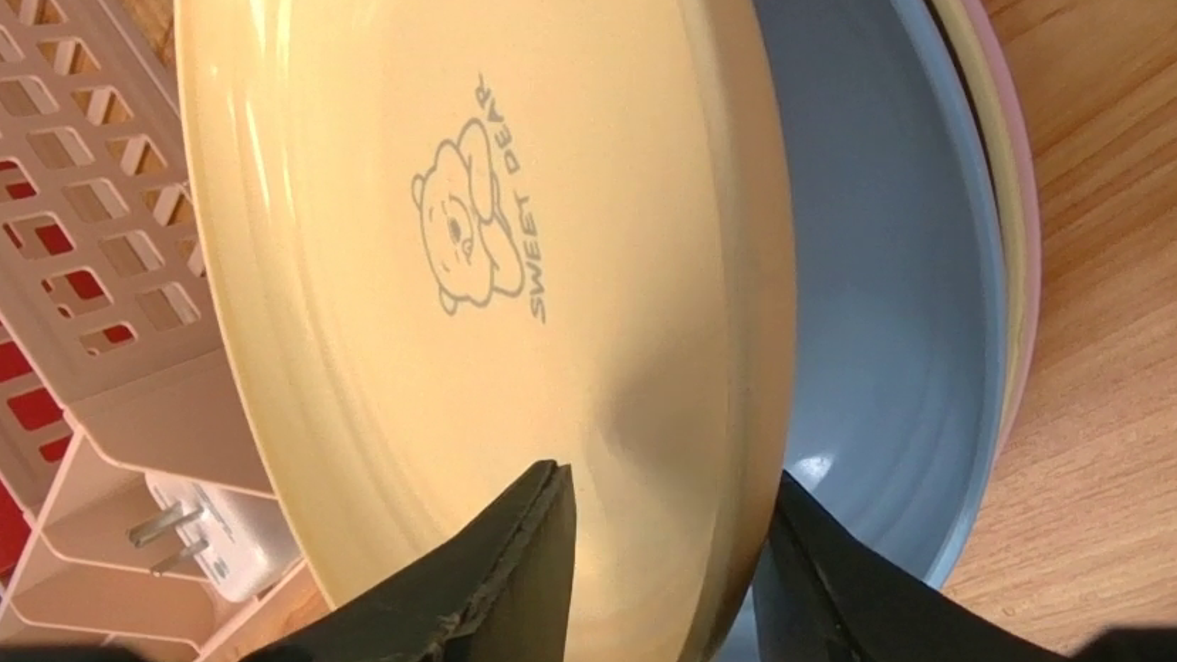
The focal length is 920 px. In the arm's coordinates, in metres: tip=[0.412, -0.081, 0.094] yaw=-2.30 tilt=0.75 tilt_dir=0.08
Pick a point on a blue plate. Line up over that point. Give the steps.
Blue plate: at (880, 289)
Going straight down, the gripper lands at: (845, 339)
Error right in the picture ≈ 0.017 m
Error up in the picture ≈ 0.022 m
Picture right, in the arm's axes = (cos(yaw), sin(yaw)) = (cos(-2.30), sin(-2.30)) = (-0.666, -0.746)
Picture up, in the arm's axes = (-sin(yaw), cos(yaw)) = (0.746, -0.666)
Move = error right · picture right + error up · picture up = 0.017 · (-0.666, -0.746) + 0.022 · (0.746, -0.666) = (0.005, -0.027) m
Target = tip + move = (0.412, -0.081) + (0.005, -0.027) = (0.417, -0.108) m
Length of the move = √(0.005² + (-0.027)²) = 0.027 m
Lined up before moving (within 0.02 m)? 0.027 ≥ 0.02, so no
